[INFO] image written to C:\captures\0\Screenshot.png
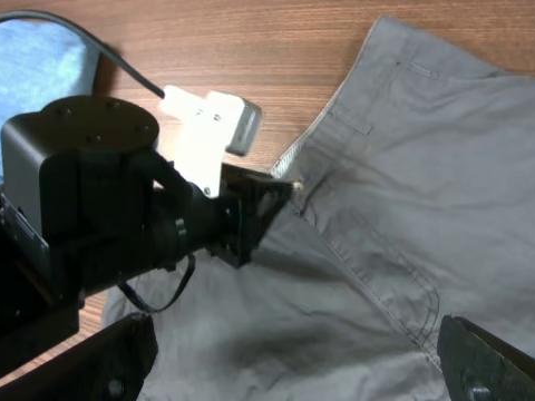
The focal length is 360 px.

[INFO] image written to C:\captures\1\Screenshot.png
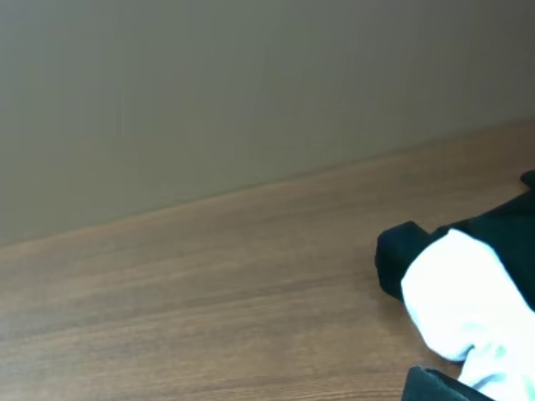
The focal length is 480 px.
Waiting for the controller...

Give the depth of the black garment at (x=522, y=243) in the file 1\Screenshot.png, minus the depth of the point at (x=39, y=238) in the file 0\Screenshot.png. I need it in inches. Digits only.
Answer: 7.7
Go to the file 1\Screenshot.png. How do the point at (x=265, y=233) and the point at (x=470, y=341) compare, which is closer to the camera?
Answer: point at (x=470, y=341)
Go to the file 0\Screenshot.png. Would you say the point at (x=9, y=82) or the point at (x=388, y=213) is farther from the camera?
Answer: point at (x=9, y=82)
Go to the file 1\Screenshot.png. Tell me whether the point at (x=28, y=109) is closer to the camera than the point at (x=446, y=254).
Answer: No
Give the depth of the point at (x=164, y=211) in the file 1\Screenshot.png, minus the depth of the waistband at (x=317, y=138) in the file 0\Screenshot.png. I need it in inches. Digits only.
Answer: 10.1
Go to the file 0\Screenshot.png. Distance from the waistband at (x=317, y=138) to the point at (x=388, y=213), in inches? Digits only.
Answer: 4.2
